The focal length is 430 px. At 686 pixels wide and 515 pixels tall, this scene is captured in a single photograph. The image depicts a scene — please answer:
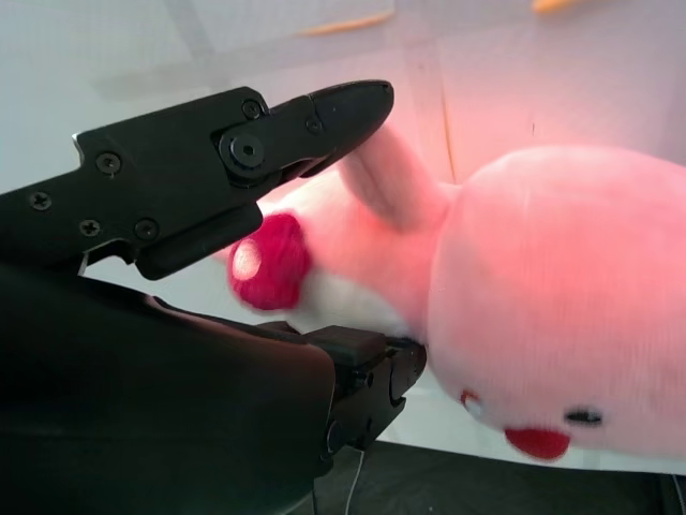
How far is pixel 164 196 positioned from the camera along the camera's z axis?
0.234ft

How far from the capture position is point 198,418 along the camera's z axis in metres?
0.065

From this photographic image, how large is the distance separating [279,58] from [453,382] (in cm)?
13.6

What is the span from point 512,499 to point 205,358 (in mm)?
831

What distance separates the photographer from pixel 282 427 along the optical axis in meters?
0.077

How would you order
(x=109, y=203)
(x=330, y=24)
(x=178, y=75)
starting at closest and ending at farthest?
(x=109, y=203)
(x=330, y=24)
(x=178, y=75)

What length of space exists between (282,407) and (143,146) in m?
0.051

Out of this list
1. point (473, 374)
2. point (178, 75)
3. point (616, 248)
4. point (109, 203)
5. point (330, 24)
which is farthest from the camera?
point (178, 75)

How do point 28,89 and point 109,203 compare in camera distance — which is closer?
point 109,203

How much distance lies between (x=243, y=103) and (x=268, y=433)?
6.2 centimetres

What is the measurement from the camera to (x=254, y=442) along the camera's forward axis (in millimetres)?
73

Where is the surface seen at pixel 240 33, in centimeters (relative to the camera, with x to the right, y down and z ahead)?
(-4.0, -8.7, 16.1)

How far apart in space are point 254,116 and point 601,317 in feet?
0.315

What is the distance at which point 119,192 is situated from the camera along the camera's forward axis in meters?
0.067

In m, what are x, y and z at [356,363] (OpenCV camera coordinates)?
(0.003, 0.026, 0.106)

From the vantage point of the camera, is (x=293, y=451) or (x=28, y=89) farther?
(x=28, y=89)

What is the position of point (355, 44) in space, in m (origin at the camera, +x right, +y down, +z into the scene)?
(0.003, -0.079, 0.154)

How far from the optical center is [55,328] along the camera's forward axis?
0.052 m

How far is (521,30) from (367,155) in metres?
0.076

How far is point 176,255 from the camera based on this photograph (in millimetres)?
75

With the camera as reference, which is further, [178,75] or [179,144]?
[178,75]

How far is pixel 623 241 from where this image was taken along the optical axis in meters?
0.107

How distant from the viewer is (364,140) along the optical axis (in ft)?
0.335
